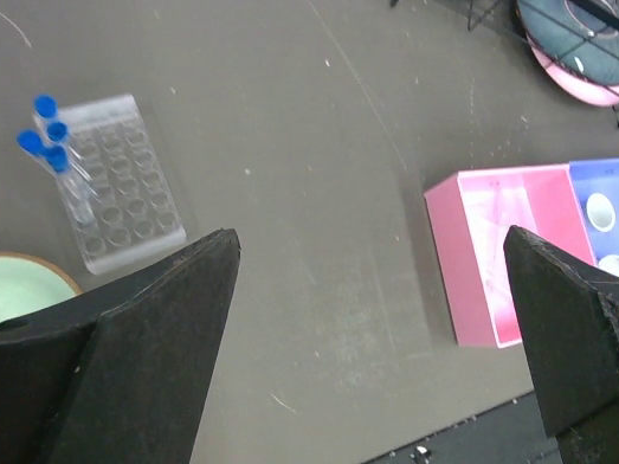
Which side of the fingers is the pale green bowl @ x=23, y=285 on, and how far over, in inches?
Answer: Left: 9.7 in.
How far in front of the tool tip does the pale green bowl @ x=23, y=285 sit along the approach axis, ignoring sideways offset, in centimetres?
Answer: About 6.9 cm.
